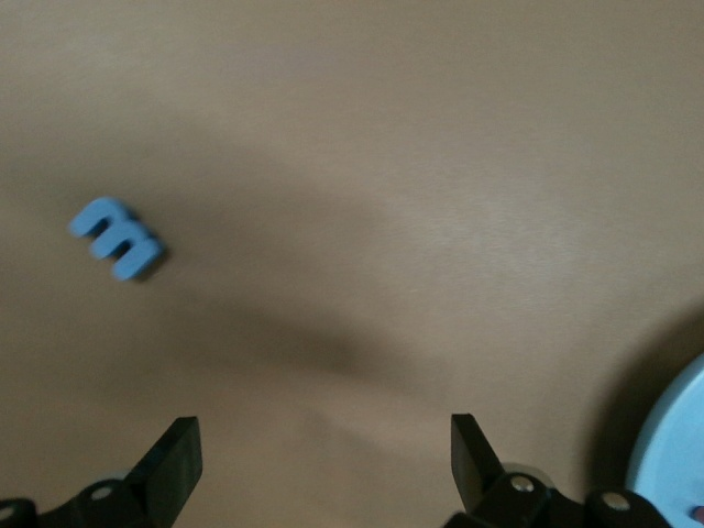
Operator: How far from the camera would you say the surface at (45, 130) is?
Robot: 194 mm
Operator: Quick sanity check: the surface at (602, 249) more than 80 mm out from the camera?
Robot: yes
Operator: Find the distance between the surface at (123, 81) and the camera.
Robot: 192 mm
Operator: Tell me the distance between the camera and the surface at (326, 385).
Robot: 211 mm
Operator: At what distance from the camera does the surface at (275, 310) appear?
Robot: 206 mm
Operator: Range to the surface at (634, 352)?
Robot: 211 mm
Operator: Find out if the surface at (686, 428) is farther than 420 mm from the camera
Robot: no
